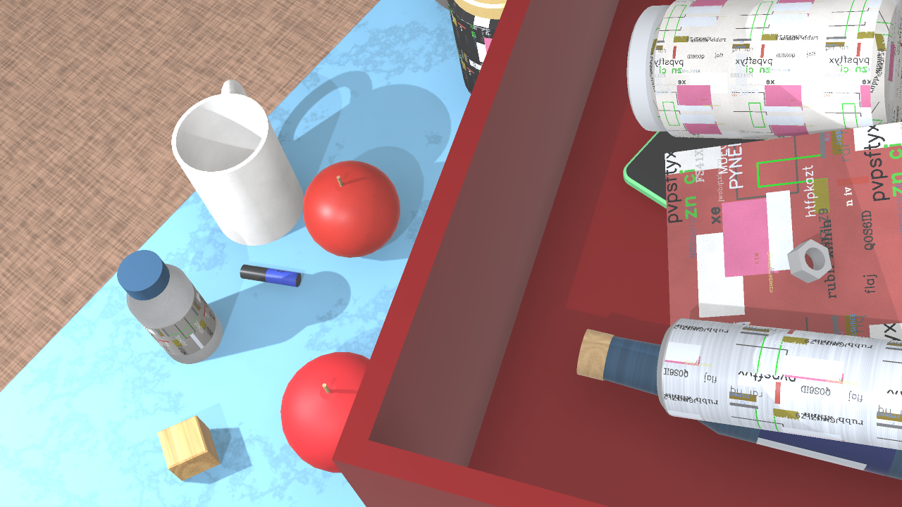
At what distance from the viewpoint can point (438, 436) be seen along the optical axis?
2.050 ft

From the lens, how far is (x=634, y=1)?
88.2cm

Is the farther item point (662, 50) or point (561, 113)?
point (561, 113)

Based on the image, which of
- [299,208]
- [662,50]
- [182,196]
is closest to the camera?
[662,50]

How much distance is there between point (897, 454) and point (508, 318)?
25.2cm

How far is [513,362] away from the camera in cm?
74.6

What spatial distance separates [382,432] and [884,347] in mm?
247

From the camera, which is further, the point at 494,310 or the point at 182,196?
the point at 182,196

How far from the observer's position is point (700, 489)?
0.687 metres

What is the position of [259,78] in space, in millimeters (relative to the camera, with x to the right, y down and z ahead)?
(-339, -311, 1961)

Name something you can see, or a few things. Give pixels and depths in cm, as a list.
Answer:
- bottle [169, 307]: 71.9 cm
- jar [766, 67]: 62.7 cm

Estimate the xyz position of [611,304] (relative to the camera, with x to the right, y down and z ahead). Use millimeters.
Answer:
(110, 35, 757)

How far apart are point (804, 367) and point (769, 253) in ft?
0.311

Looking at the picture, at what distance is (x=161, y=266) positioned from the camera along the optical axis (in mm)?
705

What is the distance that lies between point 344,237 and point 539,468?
0.672 feet

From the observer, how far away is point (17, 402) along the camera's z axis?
0.788 metres

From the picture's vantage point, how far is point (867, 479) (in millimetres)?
676

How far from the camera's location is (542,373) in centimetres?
73.9
